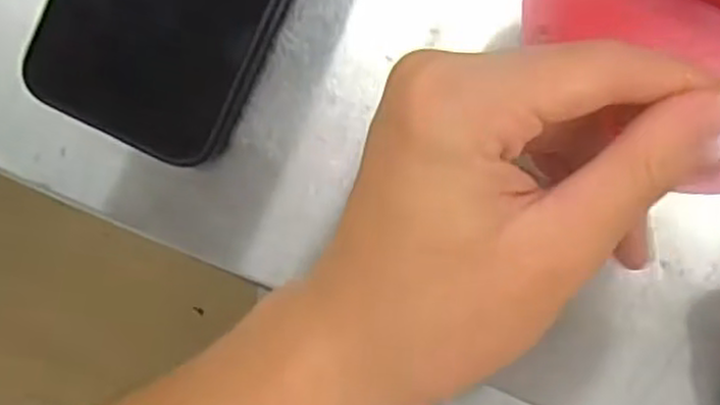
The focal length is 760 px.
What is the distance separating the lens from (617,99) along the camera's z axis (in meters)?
0.18

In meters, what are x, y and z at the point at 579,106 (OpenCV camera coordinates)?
(0.054, -0.023, 0.177)

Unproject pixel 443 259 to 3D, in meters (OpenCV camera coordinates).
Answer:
(0.021, 0.013, 0.183)

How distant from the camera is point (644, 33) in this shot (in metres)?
0.25

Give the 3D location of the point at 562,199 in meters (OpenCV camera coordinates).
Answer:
(0.051, -0.001, 0.184)

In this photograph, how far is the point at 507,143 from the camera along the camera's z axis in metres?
0.17

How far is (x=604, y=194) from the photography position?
0.596ft

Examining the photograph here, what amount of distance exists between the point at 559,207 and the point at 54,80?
0.19m

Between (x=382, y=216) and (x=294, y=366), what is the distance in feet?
0.16

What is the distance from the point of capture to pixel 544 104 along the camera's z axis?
175 mm

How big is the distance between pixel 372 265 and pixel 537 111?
0.06 m

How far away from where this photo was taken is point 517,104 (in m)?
0.17

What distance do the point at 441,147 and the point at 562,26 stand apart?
10.4 centimetres

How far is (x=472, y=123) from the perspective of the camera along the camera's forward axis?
0.17 metres

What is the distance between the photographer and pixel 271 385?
0.685 feet

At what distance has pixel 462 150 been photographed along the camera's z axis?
0.17 m
